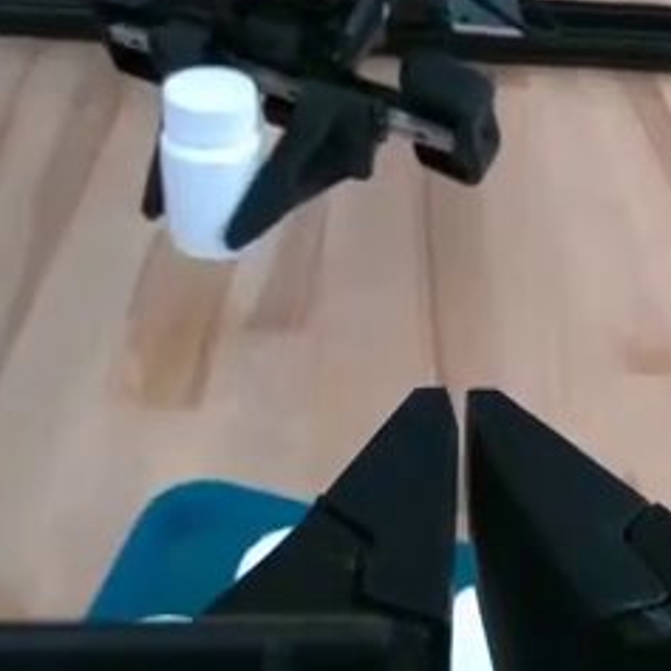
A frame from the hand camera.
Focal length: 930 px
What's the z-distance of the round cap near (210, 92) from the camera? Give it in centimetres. Approximately 35.4 cm.
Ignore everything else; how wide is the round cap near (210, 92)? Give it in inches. Approximately 1.4 in.
